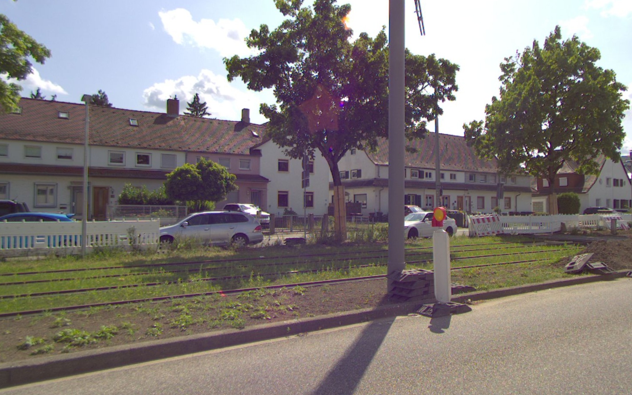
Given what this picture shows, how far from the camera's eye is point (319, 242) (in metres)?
16.3

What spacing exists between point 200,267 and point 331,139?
7.74 metres

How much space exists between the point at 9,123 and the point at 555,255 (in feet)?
104

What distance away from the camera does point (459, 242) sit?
688 inches

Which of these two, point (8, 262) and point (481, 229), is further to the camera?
point (481, 229)

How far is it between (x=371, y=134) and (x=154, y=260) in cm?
1130

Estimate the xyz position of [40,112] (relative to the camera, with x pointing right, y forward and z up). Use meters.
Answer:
(-19.36, 29.90, 5.74)

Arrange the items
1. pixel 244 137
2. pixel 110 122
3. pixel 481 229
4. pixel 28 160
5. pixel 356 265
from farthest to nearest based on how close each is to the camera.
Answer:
pixel 244 137 > pixel 110 122 > pixel 28 160 > pixel 481 229 > pixel 356 265

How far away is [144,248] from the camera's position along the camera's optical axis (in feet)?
42.9

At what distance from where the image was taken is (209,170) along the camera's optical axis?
23720mm

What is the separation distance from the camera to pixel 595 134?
2545cm

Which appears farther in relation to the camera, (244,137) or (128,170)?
(244,137)

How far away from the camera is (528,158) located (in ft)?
83.9

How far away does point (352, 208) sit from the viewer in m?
39.1

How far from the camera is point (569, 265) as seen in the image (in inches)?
379

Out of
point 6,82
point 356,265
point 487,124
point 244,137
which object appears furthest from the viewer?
point 244,137

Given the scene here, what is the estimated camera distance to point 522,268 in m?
9.61

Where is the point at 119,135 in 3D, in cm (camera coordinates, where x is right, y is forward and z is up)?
(-1421, 3084, 432)

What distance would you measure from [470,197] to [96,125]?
127 feet

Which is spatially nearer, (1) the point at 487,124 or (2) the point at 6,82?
(2) the point at 6,82

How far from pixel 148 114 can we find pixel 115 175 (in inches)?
290

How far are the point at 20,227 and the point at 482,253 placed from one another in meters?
13.6

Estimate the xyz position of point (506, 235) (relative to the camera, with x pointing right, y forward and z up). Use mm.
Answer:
(9523, 21298, -1809)
